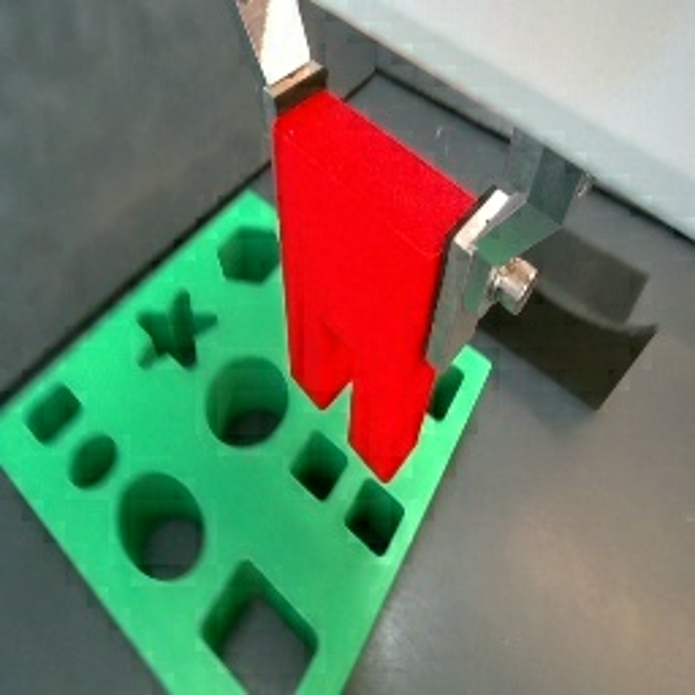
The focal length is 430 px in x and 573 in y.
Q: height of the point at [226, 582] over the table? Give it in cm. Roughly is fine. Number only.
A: 5
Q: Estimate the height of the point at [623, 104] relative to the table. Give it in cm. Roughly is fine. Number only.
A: 25
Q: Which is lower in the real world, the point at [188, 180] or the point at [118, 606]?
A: point at [188, 180]
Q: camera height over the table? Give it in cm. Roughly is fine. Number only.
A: 28
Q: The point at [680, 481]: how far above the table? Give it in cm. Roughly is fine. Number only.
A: 0
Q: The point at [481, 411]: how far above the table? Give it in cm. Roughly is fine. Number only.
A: 0
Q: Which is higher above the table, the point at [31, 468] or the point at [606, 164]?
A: point at [606, 164]
